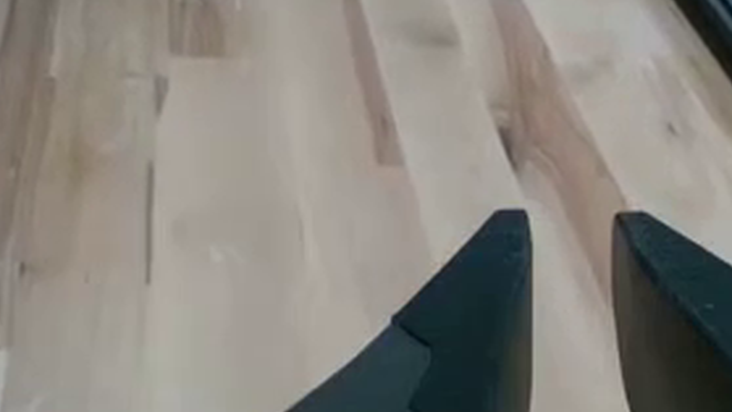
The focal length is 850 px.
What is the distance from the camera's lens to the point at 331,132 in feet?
1.132

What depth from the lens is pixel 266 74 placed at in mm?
363

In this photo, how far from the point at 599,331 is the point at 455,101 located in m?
0.123

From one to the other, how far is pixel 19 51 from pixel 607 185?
23.9cm

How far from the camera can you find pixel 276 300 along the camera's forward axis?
290 mm

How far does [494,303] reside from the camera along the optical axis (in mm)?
78

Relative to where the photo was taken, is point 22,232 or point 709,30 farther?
point 709,30

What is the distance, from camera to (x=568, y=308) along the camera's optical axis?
302 millimetres

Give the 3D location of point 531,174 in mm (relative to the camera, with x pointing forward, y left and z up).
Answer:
(345, -68, 13)

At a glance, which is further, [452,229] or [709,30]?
[709,30]

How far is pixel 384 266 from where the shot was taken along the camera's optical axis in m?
0.305

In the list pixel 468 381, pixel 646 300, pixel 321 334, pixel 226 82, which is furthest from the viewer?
pixel 226 82

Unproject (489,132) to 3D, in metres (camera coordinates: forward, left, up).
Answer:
(0.358, -0.053, 0.031)

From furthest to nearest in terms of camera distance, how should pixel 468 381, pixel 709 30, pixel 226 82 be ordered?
pixel 709 30 > pixel 226 82 > pixel 468 381

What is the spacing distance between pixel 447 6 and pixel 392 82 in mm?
70

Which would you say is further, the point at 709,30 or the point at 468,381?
the point at 709,30

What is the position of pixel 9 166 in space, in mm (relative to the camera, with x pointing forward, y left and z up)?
(314, 120, 15)

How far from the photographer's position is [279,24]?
15.26 inches

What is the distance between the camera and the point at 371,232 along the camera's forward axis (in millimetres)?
315

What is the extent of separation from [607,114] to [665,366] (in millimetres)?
308

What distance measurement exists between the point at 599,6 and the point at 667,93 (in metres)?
0.071

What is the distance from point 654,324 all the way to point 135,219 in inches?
9.56

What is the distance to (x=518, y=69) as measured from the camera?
390 millimetres
